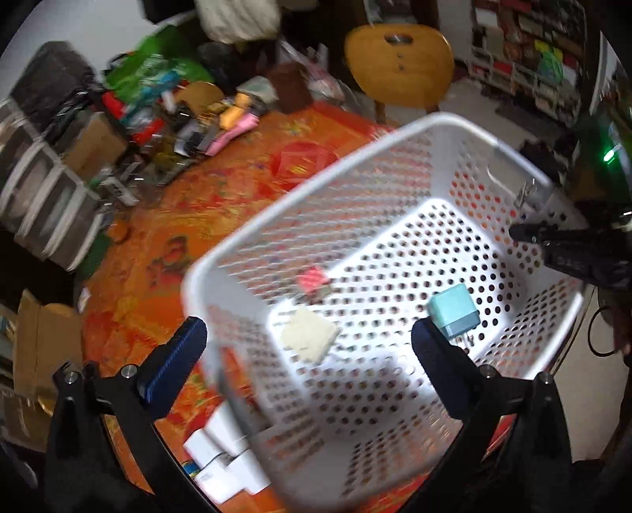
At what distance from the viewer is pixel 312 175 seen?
41.9cm

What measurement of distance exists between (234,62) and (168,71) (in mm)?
347

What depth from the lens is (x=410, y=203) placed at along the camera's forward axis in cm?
29.6

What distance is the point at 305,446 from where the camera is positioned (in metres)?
0.16

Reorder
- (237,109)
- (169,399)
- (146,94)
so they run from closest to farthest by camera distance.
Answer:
(169,399) → (237,109) → (146,94)

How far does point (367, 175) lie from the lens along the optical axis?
0.23m

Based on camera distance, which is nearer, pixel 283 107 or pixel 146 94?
pixel 283 107

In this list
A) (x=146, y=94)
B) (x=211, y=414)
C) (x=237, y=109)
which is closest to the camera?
(x=211, y=414)

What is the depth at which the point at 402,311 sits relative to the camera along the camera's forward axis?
25.6 cm

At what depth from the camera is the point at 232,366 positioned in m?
0.29

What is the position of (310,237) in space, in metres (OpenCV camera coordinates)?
(0.002, -0.014, 0.255)

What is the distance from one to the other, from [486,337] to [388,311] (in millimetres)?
127

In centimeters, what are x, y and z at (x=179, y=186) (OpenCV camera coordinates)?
(-33.4, -16.5, 55.1)

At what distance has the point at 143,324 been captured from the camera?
37.7cm

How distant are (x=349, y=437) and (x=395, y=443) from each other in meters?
0.07

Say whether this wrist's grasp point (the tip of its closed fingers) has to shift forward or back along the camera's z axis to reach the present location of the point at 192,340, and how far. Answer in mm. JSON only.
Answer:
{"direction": "back", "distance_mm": 41}

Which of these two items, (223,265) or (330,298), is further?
(330,298)

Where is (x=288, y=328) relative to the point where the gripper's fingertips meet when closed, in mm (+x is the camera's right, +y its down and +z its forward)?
(-23, 55, 139)

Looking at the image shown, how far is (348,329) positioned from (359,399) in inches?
3.28

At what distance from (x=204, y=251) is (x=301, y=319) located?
0.24 m

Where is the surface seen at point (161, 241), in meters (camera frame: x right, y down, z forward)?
(-0.325, -0.020, 0.468)

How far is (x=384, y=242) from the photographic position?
301 millimetres

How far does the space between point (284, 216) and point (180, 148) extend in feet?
1.64

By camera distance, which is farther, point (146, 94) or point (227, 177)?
point (146, 94)

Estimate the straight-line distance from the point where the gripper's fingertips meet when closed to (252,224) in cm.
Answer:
11.2

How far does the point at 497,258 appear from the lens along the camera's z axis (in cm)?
24.2

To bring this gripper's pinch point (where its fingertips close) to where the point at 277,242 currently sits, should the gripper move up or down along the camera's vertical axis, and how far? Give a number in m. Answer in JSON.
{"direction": "up", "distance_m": 0.043}
